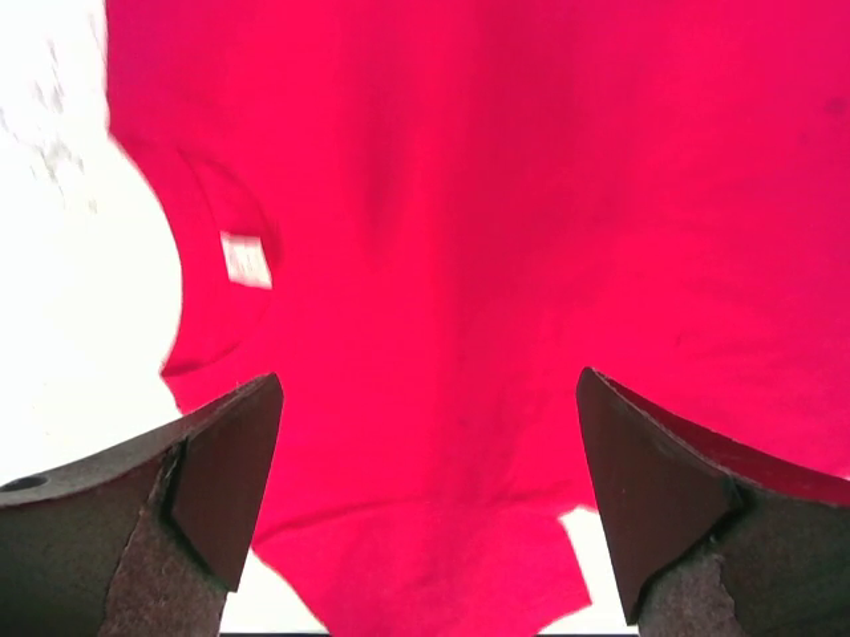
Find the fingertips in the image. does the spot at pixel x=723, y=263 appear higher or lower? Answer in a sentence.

In the image, the spot at pixel x=723, y=263 appears higher than the fingertips.

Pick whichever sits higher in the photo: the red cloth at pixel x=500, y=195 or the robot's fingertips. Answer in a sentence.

The red cloth at pixel x=500, y=195 is higher in the photo.

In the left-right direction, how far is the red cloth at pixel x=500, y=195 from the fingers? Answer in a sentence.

The off-center distance of the red cloth at pixel x=500, y=195 from the gripper centerline is 43 mm right.

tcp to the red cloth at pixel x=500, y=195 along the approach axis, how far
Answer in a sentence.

The forward distance from the fingertips along the gripper's pointing direction to the red cloth at pixel x=500, y=195 is 178 mm.

